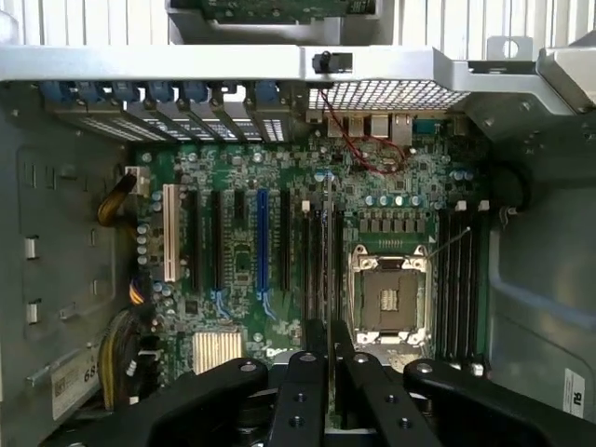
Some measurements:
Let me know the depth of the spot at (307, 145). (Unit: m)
0.332m

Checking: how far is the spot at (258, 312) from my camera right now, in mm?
340mm

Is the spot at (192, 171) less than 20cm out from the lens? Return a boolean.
false

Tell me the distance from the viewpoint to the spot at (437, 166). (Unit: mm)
333mm

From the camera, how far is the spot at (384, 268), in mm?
335mm

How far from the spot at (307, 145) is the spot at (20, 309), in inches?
9.5in

